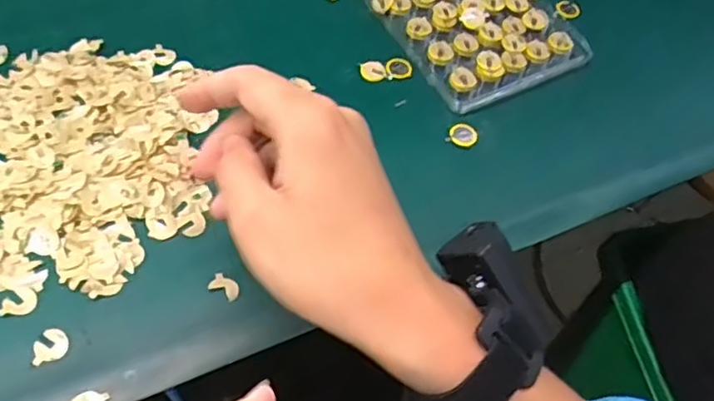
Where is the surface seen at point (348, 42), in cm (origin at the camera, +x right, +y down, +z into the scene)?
(-0.7, -12.9, 48.9)

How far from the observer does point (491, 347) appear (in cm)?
25.2

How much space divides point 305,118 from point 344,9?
0.952 ft

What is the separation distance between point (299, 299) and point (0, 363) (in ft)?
0.65

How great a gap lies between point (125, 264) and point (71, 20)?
221 mm

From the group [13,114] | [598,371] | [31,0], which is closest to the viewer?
[13,114]

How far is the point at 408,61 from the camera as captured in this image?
47.7cm

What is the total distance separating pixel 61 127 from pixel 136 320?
0.15 meters

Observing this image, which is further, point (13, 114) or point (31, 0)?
point (31, 0)

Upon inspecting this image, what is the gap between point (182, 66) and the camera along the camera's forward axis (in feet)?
1.48

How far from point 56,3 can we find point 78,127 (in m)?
0.13

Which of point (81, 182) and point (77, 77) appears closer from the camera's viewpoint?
point (81, 182)

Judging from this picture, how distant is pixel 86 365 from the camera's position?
336mm

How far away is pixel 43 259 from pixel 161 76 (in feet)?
0.51

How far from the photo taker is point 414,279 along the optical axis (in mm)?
251

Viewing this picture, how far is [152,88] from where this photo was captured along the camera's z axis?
1.422 feet

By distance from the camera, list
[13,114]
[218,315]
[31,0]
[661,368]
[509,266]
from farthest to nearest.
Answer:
[661,368], [31,0], [13,114], [218,315], [509,266]

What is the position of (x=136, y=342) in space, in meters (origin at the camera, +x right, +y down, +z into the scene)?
(-0.126, 0.081, 0.344)

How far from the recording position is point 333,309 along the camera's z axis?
0.807 ft

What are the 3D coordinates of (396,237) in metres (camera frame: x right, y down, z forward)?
(0.017, 0.016, 0.255)

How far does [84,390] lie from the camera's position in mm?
327

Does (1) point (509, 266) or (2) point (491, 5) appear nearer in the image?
(1) point (509, 266)

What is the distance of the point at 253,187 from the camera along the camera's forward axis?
0.26 meters
